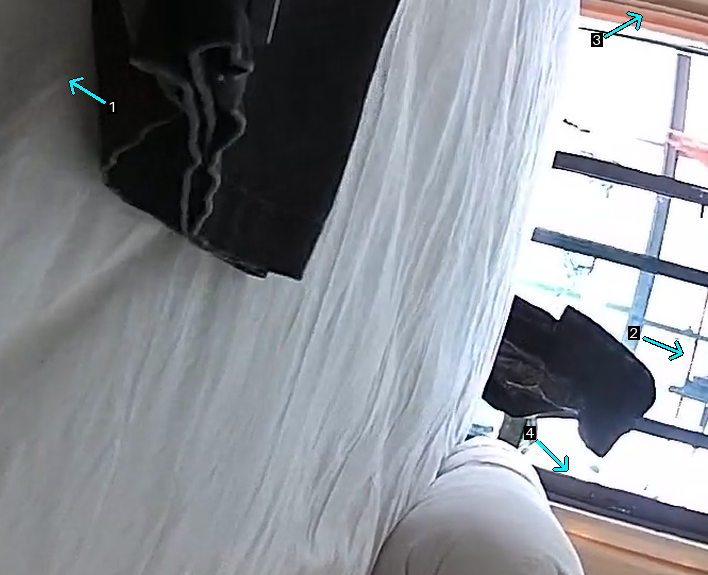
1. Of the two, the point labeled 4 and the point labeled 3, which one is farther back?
point labeled 4
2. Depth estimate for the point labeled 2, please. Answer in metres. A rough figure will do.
2.9
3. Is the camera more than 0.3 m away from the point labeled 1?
no
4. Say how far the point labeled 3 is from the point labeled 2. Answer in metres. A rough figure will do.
1.5
